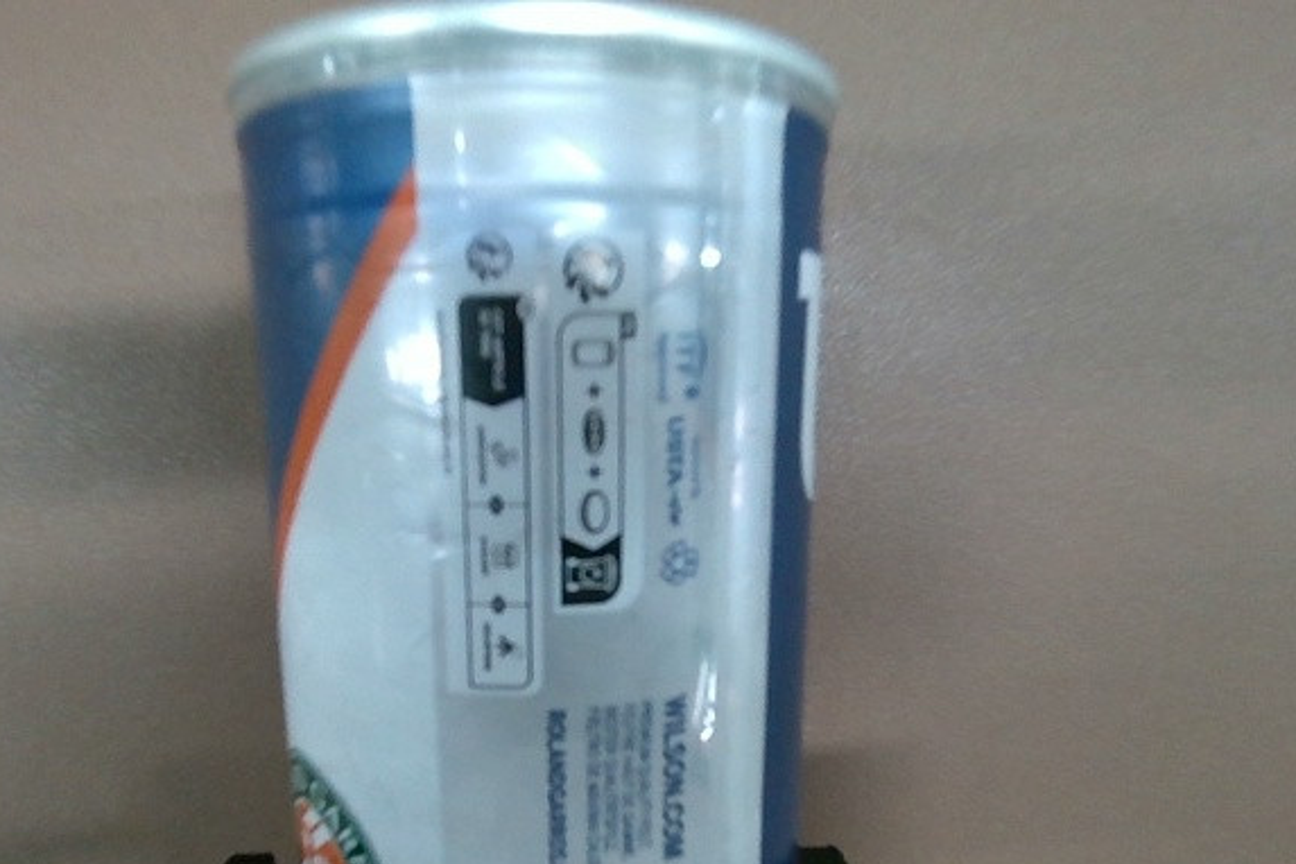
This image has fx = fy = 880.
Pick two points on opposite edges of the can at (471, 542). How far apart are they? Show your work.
Physical size ≈ 6.7 cm
Edges: (277, 542), (806, 542)
Size in the image = 806 - 277 = 529 px
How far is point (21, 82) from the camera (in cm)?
14.4
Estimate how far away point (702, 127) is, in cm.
9.3
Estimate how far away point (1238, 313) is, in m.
0.156
